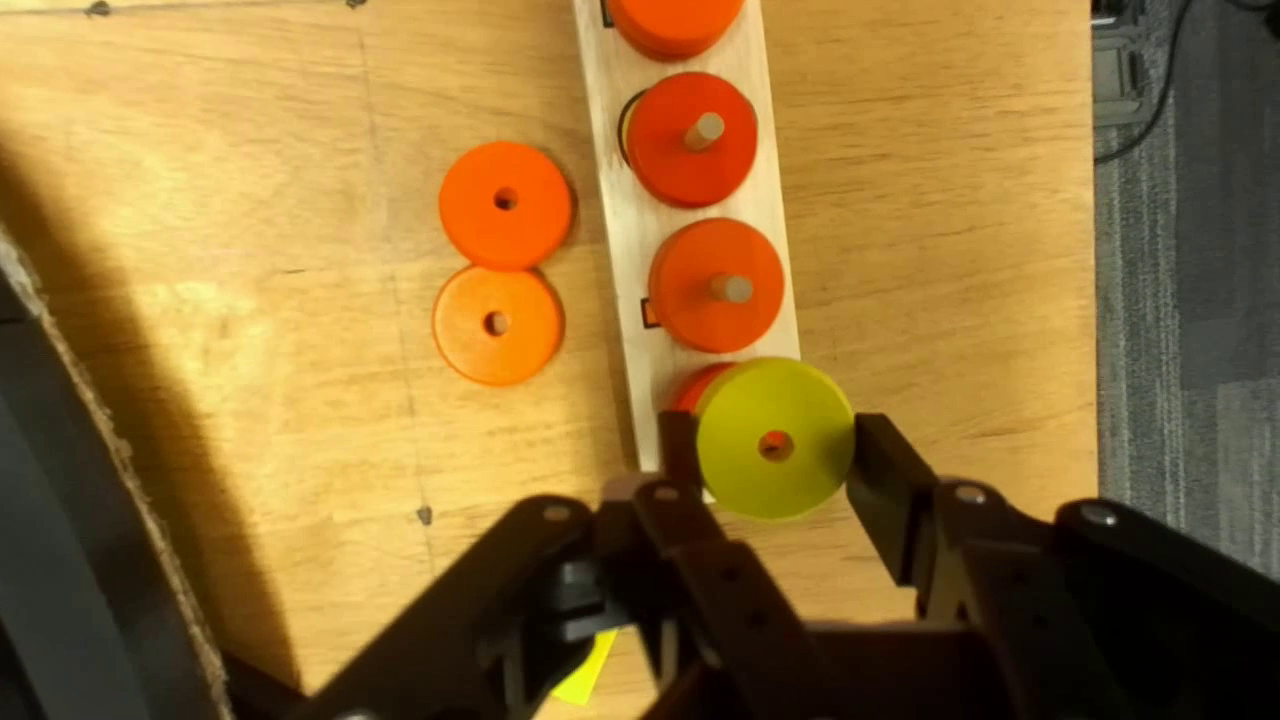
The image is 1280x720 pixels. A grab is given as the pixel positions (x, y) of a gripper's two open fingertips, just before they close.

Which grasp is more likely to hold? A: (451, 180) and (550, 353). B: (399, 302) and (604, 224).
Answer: B

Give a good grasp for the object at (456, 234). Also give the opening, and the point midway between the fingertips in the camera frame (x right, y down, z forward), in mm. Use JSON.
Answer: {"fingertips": [[401, 261], [599, 275]], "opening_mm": 58, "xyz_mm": [-42, -29, 219]}

